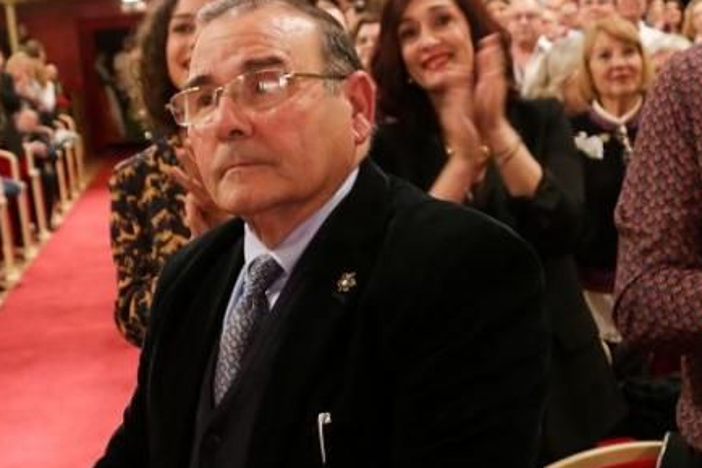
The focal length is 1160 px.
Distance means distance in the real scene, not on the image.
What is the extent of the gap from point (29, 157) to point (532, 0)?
5.28m

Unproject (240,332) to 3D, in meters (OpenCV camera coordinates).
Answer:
(-0.12, 0.11, 1.34)

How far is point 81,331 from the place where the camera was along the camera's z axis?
6504 millimetres

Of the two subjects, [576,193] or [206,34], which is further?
[576,193]

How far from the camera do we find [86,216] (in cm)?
1066

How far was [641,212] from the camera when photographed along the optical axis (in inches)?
55.6

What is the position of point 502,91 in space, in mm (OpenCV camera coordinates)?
(281, -264, 2148)

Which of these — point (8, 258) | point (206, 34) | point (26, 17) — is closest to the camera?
point (206, 34)

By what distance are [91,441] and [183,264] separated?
11.1 ft

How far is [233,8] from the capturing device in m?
1.35

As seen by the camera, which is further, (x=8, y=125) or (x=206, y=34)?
(x=8, y=125)

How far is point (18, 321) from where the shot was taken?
22.5 feet

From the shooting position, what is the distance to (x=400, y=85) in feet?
7.48

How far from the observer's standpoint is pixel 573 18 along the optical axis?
25.0 ft

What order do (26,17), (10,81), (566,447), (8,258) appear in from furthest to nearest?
(26,17), (10,81), (8,258), (566,447)

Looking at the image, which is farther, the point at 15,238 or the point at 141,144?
the point at 141,144

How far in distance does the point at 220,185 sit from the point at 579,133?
6.66 ft

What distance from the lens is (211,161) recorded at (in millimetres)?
1296

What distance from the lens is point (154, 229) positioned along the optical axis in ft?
7.74

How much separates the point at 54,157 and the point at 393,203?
9722 mm

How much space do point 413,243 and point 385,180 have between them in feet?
0.44

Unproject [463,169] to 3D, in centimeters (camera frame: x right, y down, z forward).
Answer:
(21, -12, 212)

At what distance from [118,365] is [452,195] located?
3.95 meters
